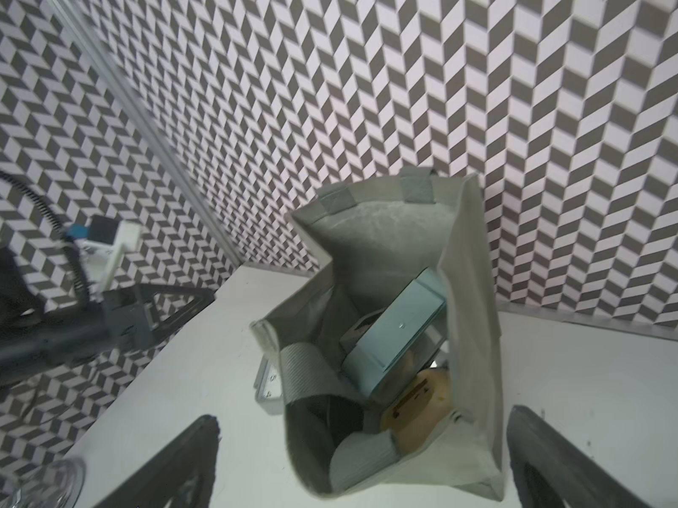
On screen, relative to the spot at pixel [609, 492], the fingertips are higher.
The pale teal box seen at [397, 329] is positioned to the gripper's right.
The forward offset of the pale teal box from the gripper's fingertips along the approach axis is 6.5 in.
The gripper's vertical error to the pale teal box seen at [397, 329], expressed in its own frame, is 3.7 in down.
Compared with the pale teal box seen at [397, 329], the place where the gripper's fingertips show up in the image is lower.
